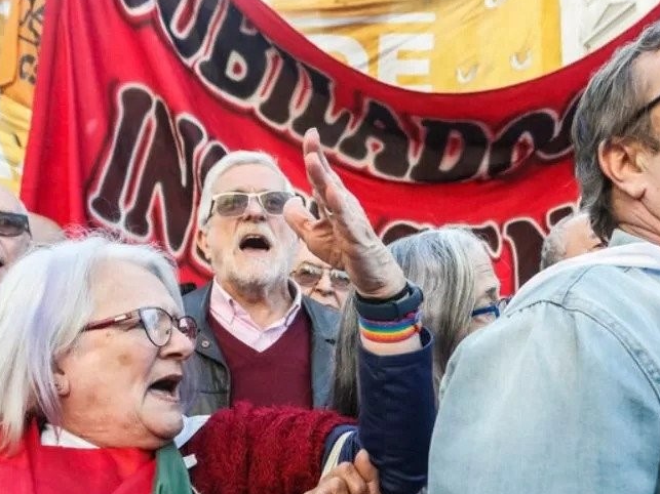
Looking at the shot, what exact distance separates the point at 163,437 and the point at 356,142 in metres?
2.68

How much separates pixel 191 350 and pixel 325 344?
1087 mm

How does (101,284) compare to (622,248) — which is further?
(101,284)

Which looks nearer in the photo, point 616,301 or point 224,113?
point 616,301

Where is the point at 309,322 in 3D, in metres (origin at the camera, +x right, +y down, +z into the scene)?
(-0.06, 0.23, 3.30)

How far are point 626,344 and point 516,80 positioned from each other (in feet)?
13.3

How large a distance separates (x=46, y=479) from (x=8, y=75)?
3303 mm

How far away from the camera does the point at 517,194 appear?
4.61 metres

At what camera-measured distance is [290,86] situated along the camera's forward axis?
4.55 meters

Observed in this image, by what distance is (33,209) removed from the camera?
4009mm

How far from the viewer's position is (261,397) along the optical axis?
10.0ft

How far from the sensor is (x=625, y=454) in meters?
1.15

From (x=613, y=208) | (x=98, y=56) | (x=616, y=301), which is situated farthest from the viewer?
(x=98, y=56)

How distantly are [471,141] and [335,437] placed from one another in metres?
2.81

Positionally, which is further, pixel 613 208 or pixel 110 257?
pixel 110 257

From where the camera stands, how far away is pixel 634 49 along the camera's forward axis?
5.38 feet

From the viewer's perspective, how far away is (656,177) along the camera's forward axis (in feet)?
5.07

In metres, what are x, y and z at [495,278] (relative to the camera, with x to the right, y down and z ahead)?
(0.44, 0.08, 2.85)

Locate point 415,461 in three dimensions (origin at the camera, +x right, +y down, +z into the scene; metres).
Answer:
(0.15, 0.39, 1.94)

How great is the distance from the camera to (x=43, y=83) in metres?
4.18

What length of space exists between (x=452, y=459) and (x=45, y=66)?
336cm

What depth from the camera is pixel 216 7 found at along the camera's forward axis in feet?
14.9

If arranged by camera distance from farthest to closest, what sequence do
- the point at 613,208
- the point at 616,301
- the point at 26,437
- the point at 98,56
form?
1. the point at 98,56
2. the point at 26,437
3. the point at 613,208
4. the point at 616,301
